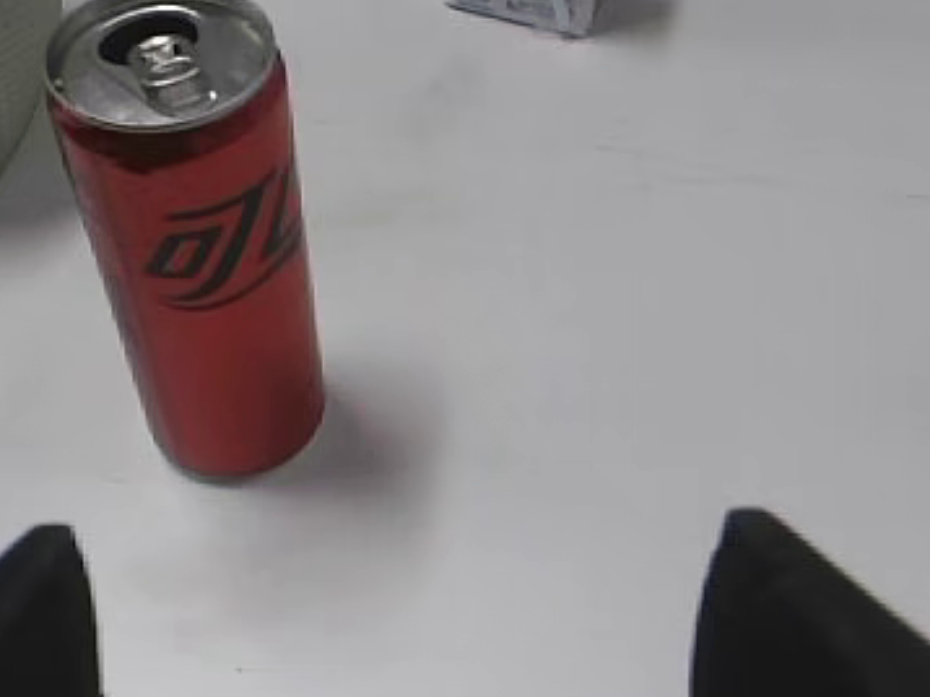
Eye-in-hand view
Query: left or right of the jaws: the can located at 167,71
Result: left
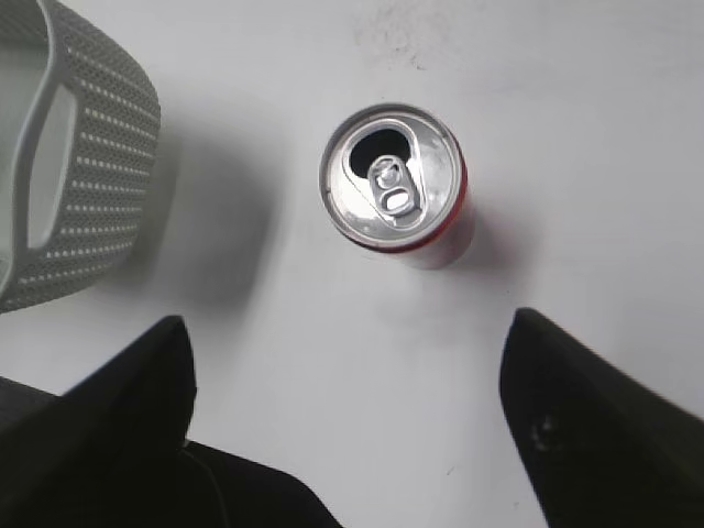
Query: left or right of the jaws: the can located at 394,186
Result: right
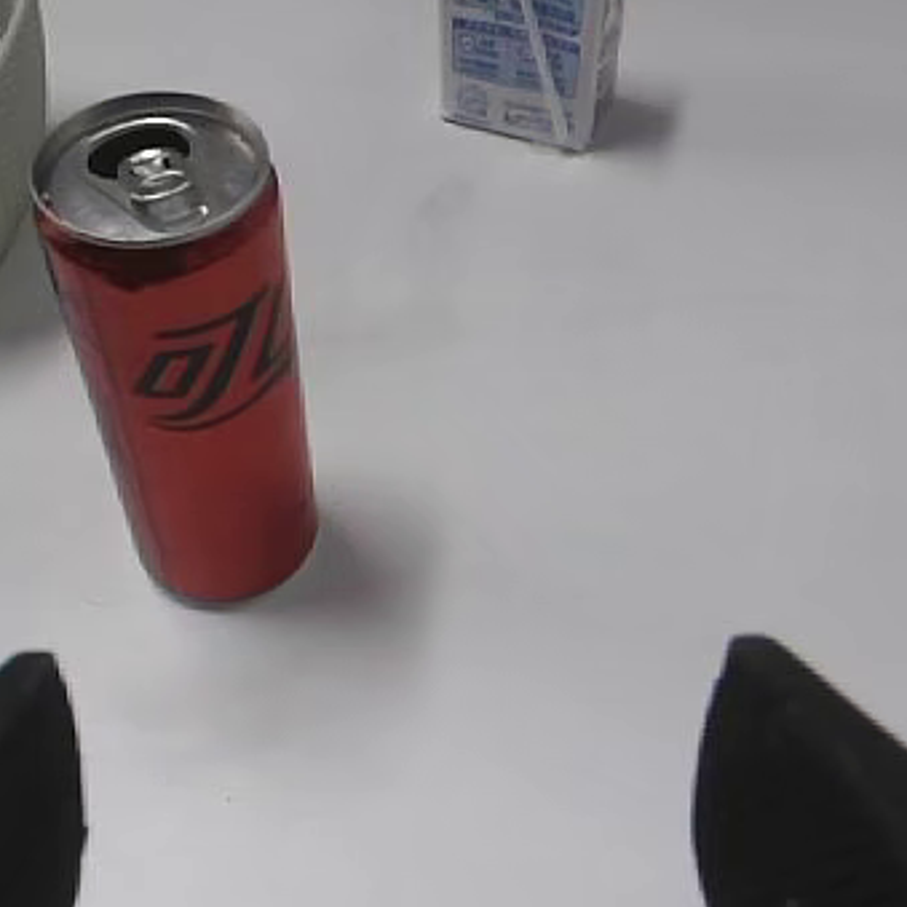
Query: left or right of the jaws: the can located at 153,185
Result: left
